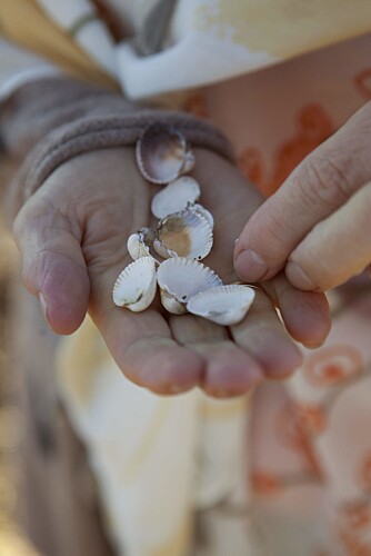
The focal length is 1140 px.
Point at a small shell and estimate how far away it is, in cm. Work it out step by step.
Position in the image: (222, 304)
Opposite edges: (187, 308), (252, 300)
Apparent size = √((252 − 187)² + (308 − 300)²) = 65 px
Real size ≈ 2.6 cm
Depth = focal length × real size ÷ apparent size = 1140 × 2.6 ÷ 65 = 45.6 cm
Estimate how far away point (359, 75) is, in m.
0.535
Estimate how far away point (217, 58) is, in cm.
52.4
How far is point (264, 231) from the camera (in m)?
0.457
